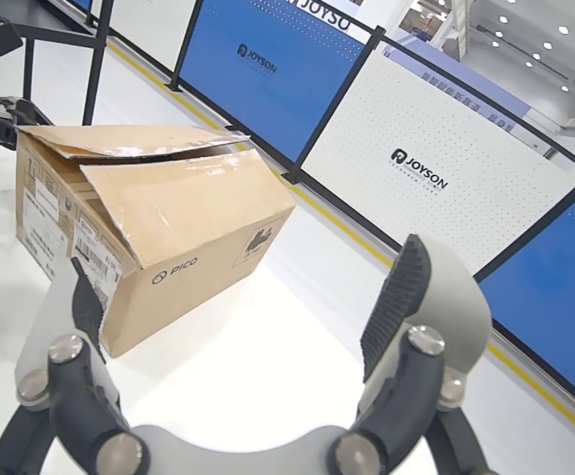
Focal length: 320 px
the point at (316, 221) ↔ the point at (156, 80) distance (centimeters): 193.2
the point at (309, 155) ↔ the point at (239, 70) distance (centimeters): 93.0
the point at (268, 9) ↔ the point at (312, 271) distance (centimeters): 200.4
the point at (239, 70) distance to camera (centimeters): 259.1
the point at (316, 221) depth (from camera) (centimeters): 224.6
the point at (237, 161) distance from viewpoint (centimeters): 48.4
